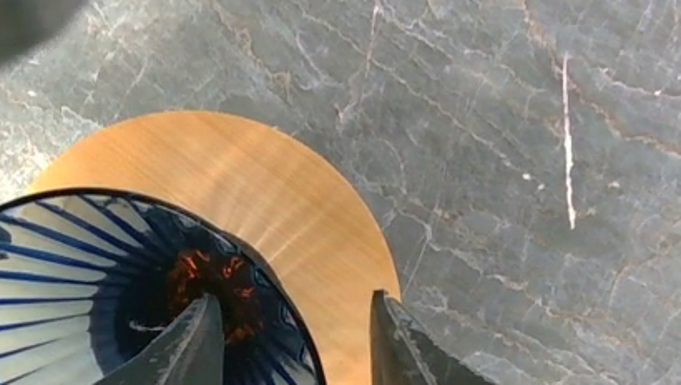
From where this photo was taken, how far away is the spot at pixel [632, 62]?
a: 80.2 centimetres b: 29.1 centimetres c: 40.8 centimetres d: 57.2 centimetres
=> b
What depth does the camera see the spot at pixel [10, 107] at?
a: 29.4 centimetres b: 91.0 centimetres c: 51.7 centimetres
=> a
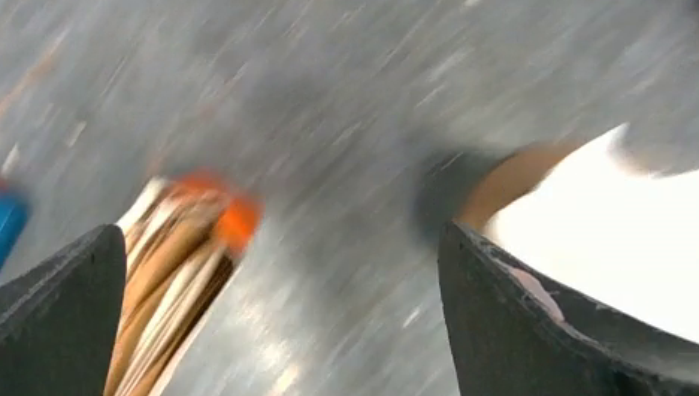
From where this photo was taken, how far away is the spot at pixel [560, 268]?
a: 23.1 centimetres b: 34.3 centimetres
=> a
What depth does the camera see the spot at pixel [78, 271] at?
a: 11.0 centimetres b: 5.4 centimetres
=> a
